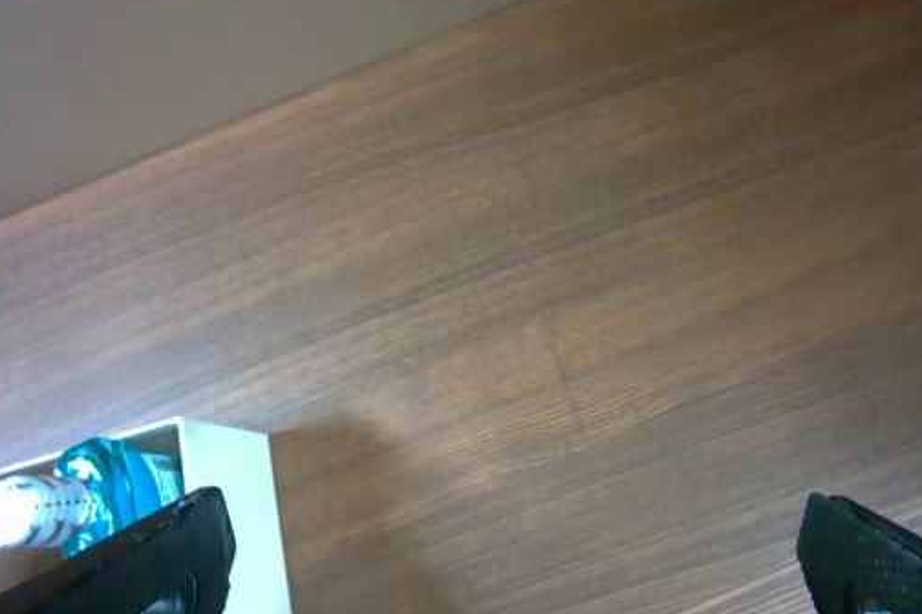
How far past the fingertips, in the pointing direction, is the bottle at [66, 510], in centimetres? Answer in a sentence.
The forward offset of the bottle at [66, 510] from the gripper's fingertips along the gripper's pointing direction is 13.7 cm.

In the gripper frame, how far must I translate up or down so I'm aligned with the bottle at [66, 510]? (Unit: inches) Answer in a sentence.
For the arm to point straight at the bottle at [66, 510], its up/down shift in the end effector's frame is 5.2 in down.

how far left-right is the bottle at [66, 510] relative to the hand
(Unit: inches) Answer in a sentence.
Measured sideways from the fingers, the position of the bottle at [66, 510] is 8.6 in to the left.

